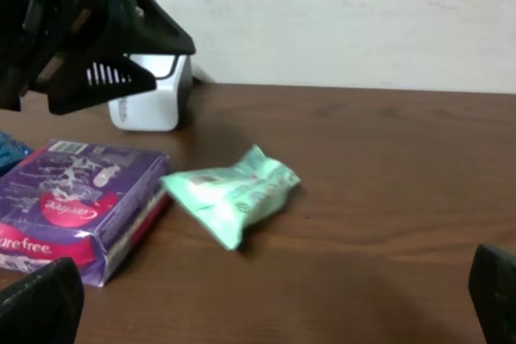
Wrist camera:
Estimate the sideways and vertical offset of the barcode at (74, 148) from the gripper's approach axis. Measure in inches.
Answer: left by 6.9 in and down by 2.9 in
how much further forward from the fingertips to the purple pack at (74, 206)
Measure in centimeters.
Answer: about 16.4 cm
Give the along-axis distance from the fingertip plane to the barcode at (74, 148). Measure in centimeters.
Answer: about 24.2 cm
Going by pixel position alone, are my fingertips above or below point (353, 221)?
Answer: below
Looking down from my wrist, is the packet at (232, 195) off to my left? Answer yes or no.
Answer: yes
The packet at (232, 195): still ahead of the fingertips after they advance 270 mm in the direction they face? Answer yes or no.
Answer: no
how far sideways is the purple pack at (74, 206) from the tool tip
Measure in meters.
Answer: left by 0.142 m
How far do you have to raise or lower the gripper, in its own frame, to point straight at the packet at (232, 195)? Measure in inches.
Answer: down by 3.8 in
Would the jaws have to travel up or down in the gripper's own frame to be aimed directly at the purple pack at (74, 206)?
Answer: down
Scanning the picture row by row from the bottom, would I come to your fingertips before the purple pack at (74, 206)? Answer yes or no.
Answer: yes
